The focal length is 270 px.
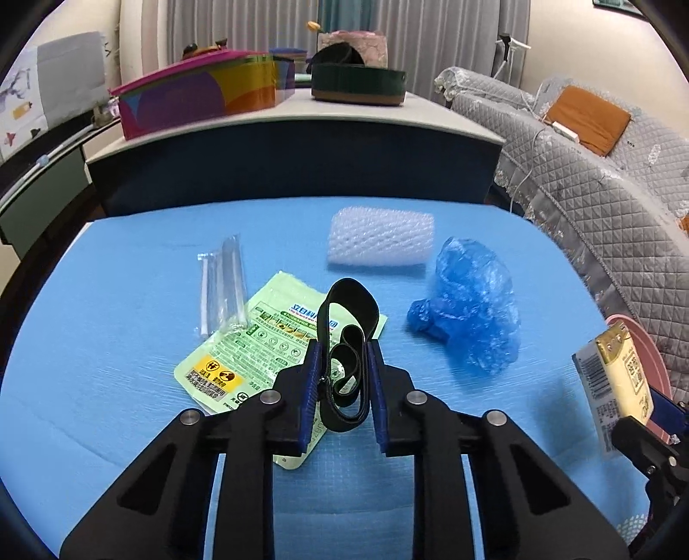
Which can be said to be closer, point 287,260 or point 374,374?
point 374,374

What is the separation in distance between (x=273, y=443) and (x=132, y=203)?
389 mm

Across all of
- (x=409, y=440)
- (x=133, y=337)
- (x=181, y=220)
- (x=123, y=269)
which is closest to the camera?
(x=409, y=440)

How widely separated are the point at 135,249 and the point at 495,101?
1.914 meters

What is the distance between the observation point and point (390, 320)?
18.8 centimetres

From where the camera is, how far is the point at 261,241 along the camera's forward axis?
24.2cm

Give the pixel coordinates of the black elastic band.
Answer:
(347, 340)

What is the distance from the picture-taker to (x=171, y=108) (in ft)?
0.751

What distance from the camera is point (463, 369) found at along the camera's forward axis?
0.530ft

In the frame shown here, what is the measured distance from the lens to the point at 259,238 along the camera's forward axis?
0.245m

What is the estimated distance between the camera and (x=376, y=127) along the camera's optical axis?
250 mm

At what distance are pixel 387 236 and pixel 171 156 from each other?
27.5 centimetres

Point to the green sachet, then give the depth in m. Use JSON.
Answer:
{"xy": [259, 345], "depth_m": 0.164}

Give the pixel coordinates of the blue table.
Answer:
(108,280)

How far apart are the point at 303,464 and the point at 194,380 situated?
0.082 metres

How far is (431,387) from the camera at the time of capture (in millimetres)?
153

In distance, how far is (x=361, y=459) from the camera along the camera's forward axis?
121 mm

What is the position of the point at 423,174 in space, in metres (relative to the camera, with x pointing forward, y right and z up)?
(0.292, 0.094, 0.128)

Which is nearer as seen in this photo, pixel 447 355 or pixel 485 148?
pixel 447 355

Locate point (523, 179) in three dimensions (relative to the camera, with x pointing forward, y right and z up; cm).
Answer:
(78.8, 67.8, 38.6)
